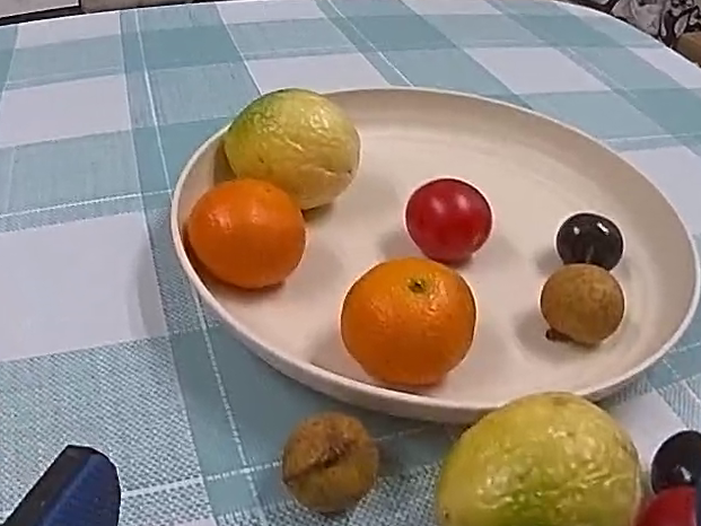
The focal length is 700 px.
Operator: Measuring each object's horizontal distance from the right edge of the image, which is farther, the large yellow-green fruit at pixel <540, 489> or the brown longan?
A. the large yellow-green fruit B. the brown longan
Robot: B
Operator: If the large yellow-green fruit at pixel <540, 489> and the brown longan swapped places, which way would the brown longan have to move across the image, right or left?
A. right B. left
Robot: A
